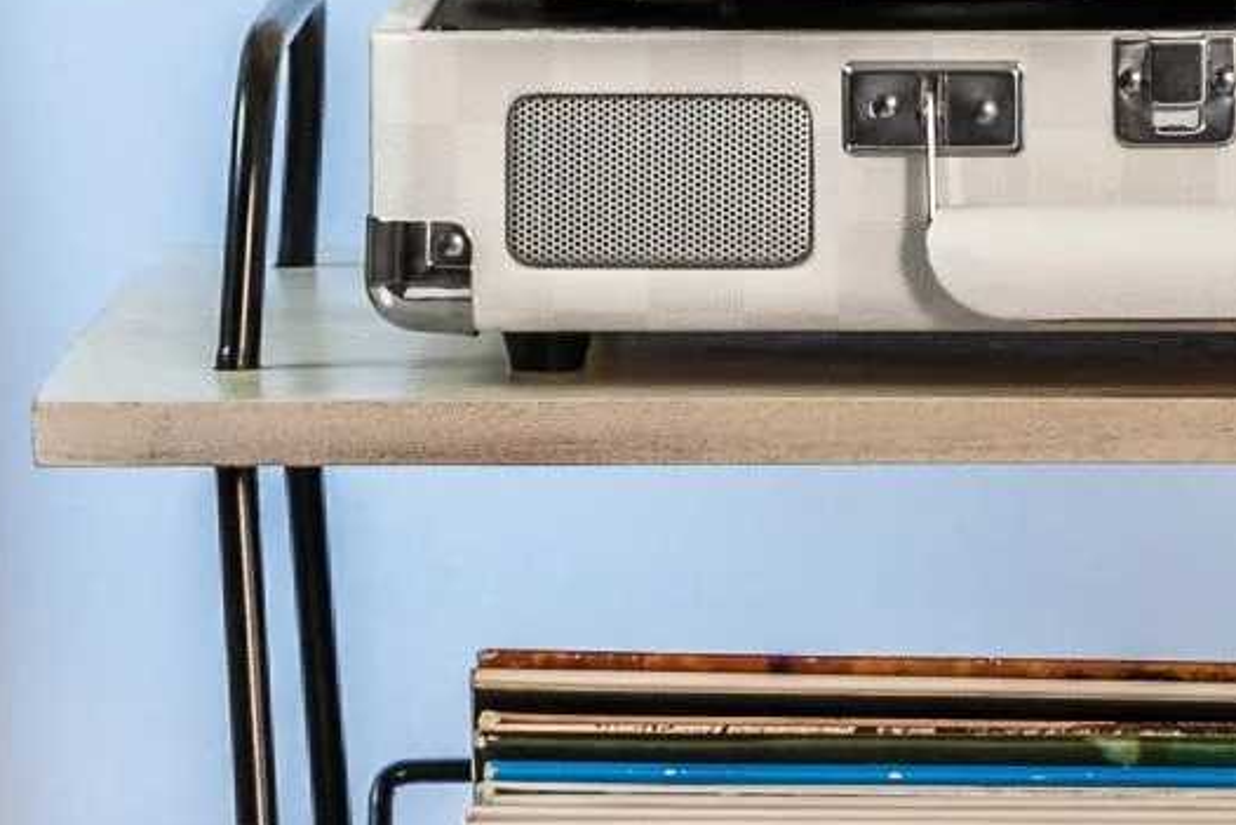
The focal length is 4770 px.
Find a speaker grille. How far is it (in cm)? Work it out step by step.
Pixel: (659, 179)
Opposite edges: (506, 179), (814, 179)
Size in the image = 814 - 506 = 308 px
Actual size ≈ 6.5 cm
Distance from the camera = focal length * actual size / size in the image = 4770 * 6.5 / 308 = 100.7 cm
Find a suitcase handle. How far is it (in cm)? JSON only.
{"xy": [1171, 252], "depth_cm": 99.8}
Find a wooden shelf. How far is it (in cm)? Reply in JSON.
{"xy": [1119, 398], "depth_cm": 102.6}
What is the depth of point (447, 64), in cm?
100.7
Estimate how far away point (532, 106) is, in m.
1.01
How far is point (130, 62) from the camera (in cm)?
135.3
